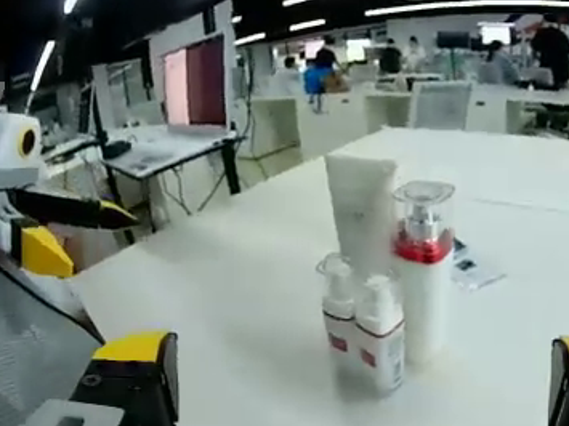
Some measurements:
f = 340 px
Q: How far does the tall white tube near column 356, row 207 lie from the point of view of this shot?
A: It's 24.9cm away.
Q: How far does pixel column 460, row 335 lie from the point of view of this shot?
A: It's 28.7cm away.
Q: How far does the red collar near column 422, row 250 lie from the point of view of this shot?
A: It's 22.1cm away.
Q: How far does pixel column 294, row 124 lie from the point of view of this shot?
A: It's 379.5cm away.
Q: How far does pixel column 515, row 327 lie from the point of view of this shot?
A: It's 27.0cm away.
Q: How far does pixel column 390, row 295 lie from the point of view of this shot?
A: It's 21.3cm away.
